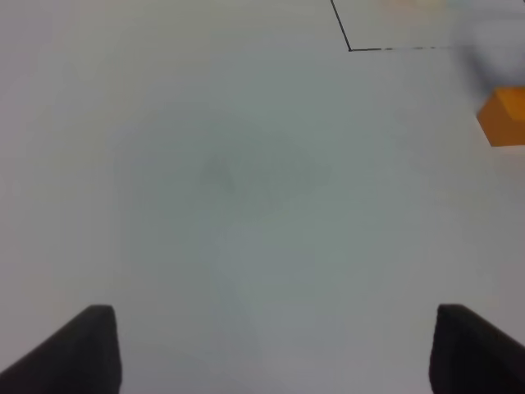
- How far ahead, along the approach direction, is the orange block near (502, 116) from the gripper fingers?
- 323 mm
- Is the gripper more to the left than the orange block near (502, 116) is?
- yep
